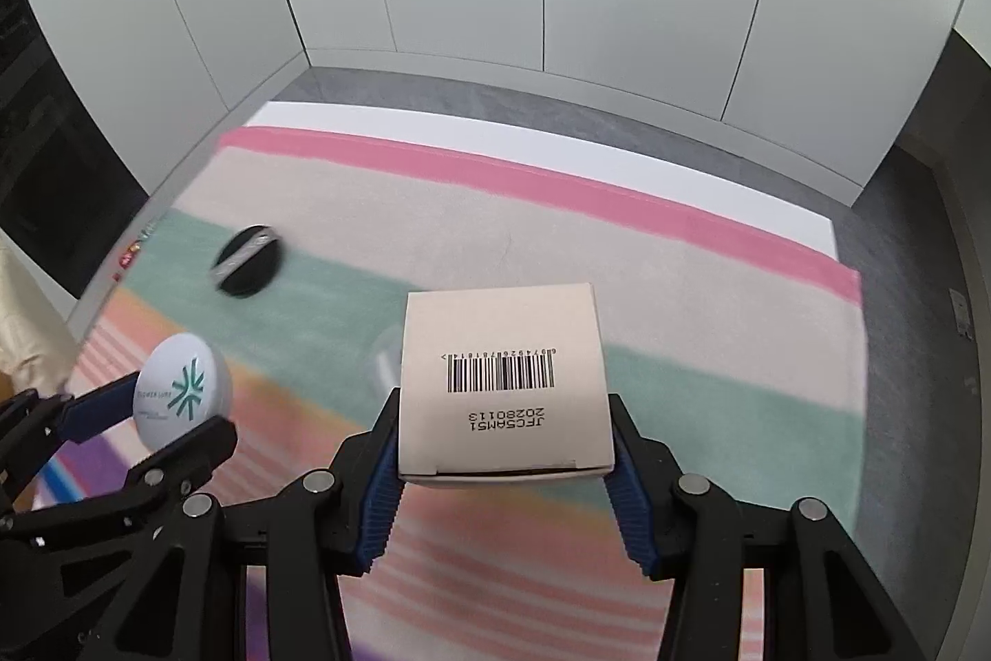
**Question:** Is the small box at pixel (504, 372) too wide relative to a 8.9 centimetres gripper opening?
**Answer:** No.

**Question:** For moving the small box at pixel (504, 372) to the striped pastel cloth at pixel (504, 624), state the direction in the image: up or down.
**Answer:** Down.

